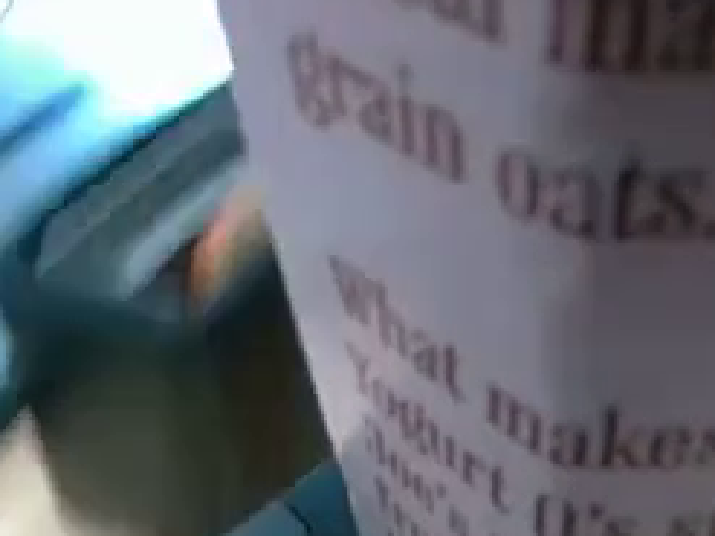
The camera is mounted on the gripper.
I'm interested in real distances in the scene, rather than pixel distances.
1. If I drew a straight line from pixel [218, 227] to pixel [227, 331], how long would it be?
I'd say 0.085m.
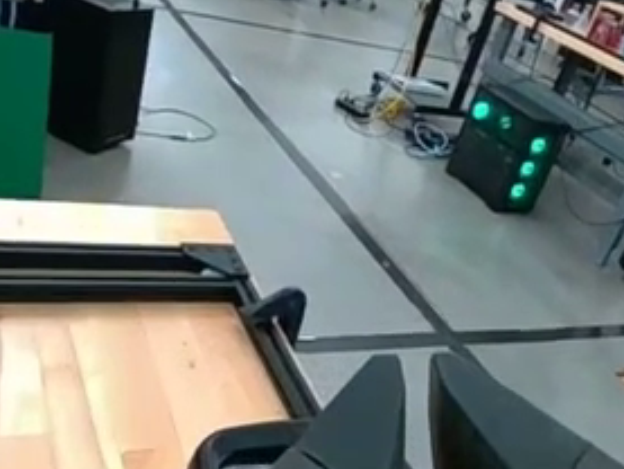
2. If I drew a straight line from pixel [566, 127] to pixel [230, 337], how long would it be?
I'd say 2.964m.
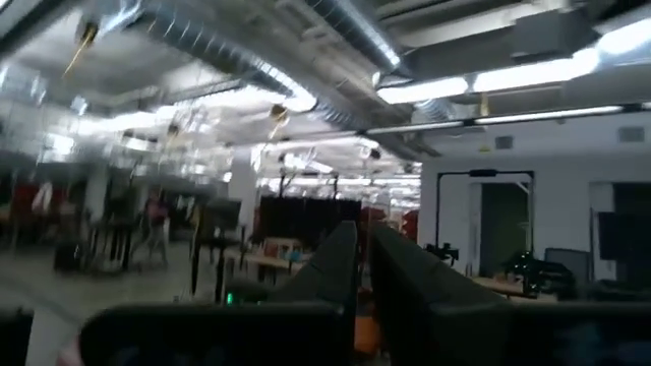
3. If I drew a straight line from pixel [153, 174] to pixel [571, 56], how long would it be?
I'd say 5.538m.
